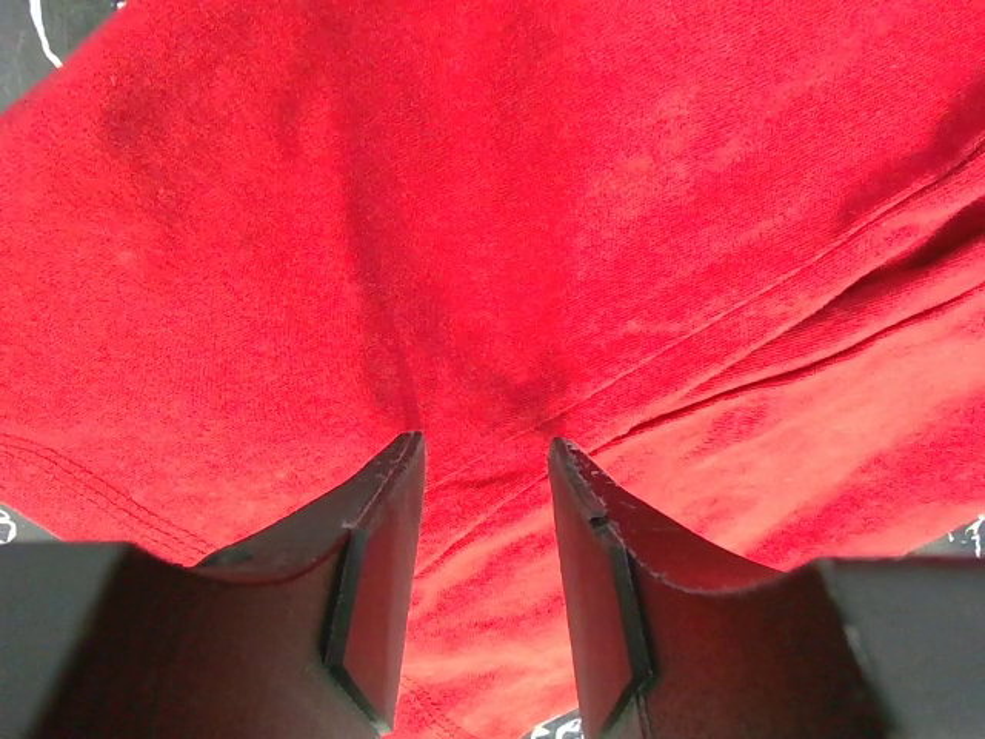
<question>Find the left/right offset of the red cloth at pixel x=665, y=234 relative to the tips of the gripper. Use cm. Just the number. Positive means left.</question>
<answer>-3.9</answer>
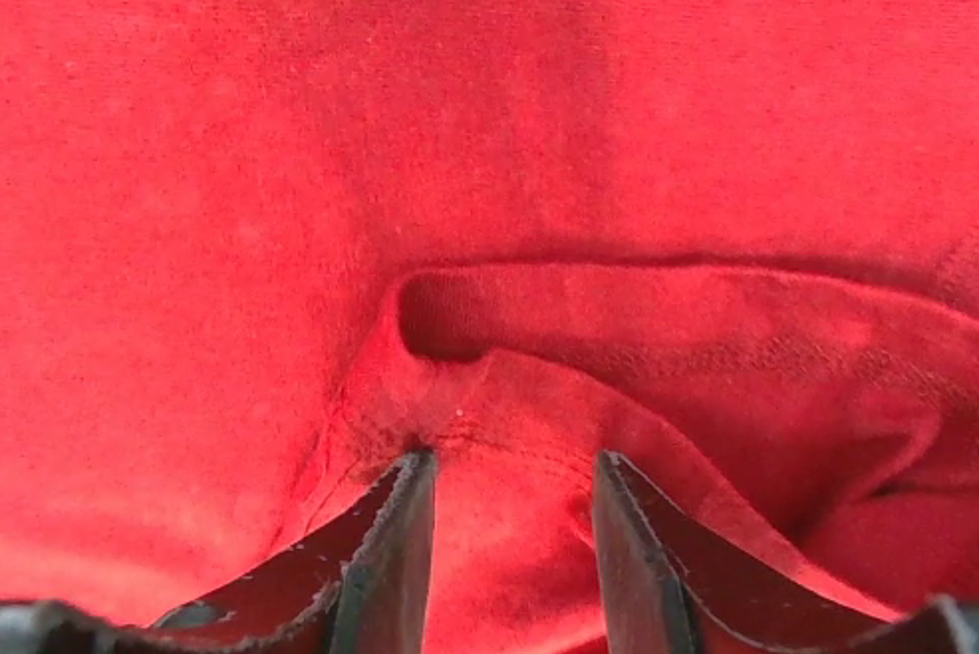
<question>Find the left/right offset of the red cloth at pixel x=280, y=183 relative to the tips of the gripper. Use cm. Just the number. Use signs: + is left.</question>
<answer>3.6</answer>
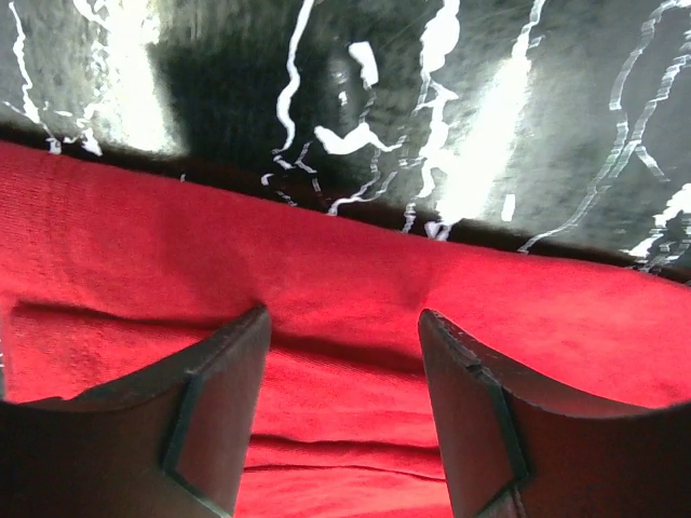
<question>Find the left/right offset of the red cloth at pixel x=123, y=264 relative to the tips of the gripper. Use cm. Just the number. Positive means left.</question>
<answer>6.5</answer>
